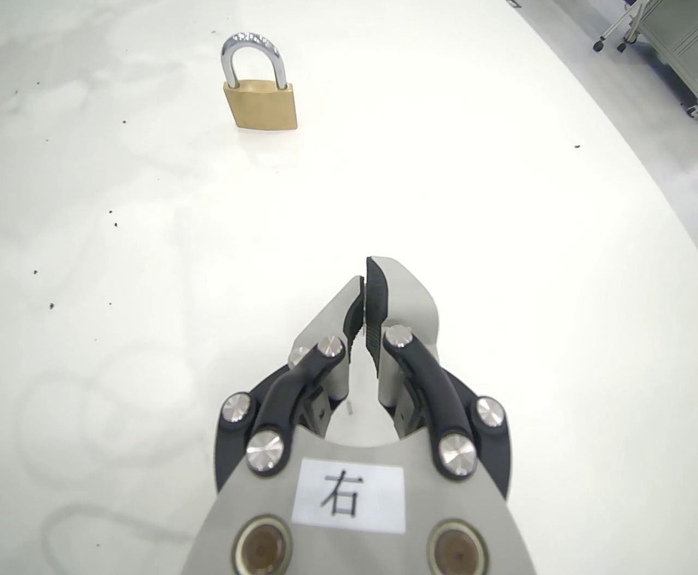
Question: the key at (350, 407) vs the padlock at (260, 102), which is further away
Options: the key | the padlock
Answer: the padlock

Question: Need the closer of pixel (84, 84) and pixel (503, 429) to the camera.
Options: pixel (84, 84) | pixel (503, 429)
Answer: pixel (503, 429)

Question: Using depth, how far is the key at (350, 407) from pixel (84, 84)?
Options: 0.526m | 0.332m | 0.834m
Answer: 0.332m

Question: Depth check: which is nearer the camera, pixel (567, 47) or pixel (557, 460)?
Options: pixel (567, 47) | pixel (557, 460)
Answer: pixel (557, 460)

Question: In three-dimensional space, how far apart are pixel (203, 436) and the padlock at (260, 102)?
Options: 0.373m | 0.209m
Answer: 0.209m

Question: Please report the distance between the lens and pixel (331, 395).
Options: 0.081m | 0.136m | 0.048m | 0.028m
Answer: 0.081m

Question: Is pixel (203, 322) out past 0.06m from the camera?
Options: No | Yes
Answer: Yes

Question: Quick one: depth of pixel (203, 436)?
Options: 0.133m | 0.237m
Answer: 0.133m

